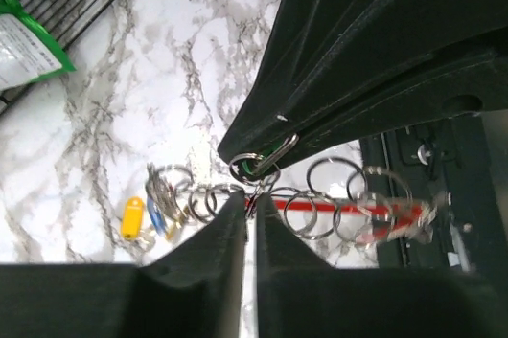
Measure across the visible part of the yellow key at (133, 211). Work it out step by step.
Physical size ≈ 4.8 cm
Endpoints: (128, 238), (137, 197)
Apparent size = √((137 - 128)² + (238 - 197)²) = 42 px
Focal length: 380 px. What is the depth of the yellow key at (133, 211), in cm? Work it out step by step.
Depth = focal length · physical size / apparent size = 380 · 4.8 / 42 = 43.4 cm
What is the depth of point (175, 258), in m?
0.083
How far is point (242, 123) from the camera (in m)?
0.129
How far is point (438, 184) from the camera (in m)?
0.460
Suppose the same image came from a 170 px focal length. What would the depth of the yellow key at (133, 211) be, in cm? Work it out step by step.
Depth = focal length · physical size / apparent size = 170 · 4.8 / 42 = 19.4 cm
